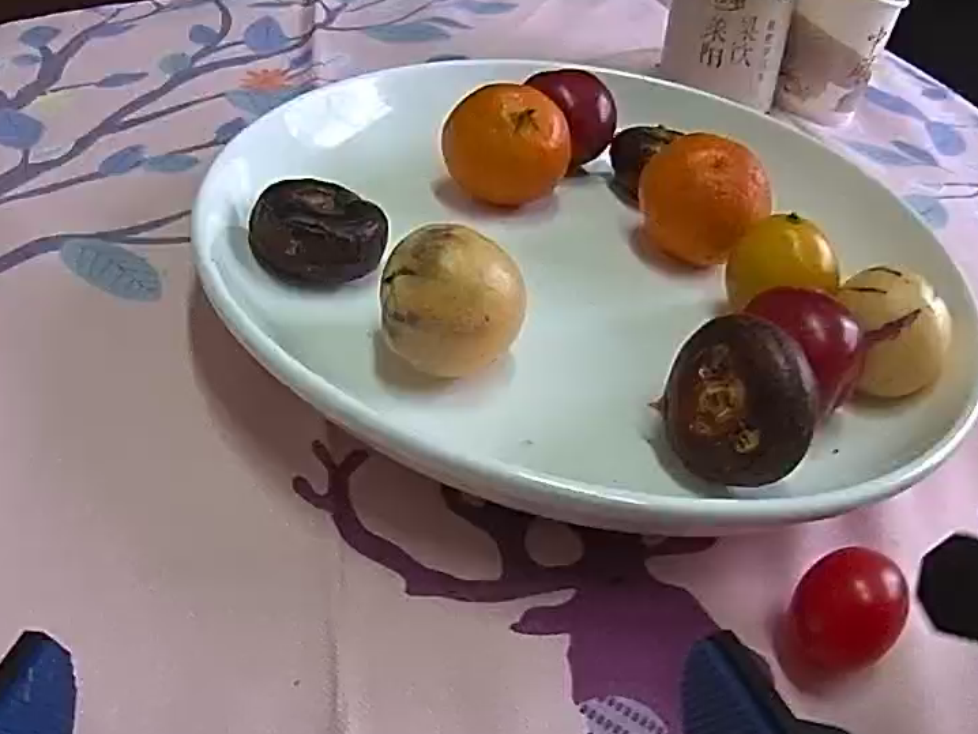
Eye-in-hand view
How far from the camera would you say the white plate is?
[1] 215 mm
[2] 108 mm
[1] 215 mm
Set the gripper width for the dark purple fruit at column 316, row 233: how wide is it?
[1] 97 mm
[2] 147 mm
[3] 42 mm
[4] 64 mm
[3] 42 mm
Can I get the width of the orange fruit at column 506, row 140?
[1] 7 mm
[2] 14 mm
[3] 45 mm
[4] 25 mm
[3] 45 mm
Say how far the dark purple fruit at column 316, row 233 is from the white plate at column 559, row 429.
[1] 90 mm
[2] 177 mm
[1] 90 mm
